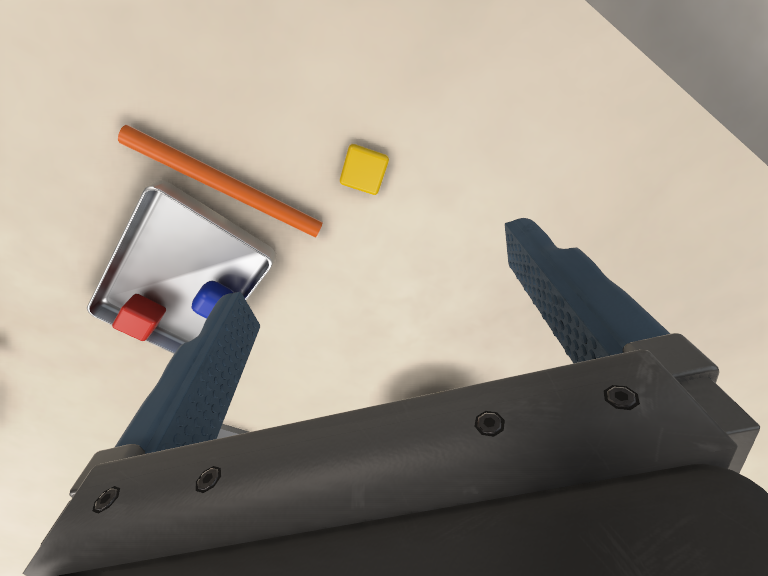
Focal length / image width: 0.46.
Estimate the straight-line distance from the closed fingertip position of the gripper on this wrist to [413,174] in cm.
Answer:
19.9

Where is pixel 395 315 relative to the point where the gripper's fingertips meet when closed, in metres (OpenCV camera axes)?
(0.017, 0.035, 0.256)

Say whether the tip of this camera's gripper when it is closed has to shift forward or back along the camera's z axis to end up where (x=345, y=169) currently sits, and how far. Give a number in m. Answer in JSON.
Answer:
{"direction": "forward", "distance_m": 0.158}

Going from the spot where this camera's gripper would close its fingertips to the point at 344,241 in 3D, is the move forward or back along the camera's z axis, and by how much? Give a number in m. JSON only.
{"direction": "forward", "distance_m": 0.205}

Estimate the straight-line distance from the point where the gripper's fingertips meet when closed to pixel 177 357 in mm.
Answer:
77

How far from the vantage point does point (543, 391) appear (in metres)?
0.062

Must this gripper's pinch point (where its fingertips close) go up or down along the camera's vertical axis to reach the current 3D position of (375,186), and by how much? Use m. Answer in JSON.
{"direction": "up", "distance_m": 0.084}

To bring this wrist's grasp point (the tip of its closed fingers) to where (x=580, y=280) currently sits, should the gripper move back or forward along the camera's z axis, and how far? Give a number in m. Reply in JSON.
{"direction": "back", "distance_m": 0.053}

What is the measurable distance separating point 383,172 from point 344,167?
33 millimetres

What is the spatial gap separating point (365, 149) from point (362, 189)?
33mm

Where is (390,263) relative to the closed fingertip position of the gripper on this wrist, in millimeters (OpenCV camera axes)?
(11, -21, 220)

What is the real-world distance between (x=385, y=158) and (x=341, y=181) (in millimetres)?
43

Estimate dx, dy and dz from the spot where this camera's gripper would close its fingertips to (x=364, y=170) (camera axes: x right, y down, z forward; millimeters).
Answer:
(-12, -96, 158)

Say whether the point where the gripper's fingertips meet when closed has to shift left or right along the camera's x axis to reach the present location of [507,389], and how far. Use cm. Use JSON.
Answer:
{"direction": "right", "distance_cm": 2.6}

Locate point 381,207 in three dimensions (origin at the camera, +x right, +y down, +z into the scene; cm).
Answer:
(-0.2, -7.5, 34.2)

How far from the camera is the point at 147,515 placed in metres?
0.063

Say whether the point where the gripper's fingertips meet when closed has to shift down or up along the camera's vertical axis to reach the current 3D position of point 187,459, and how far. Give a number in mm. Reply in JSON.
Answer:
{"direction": "down", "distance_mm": 37}

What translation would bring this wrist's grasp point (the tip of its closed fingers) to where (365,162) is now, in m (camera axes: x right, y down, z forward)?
(-0.011, -0.101, 0.155)

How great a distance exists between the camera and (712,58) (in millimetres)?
964

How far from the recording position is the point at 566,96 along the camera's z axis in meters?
0.296
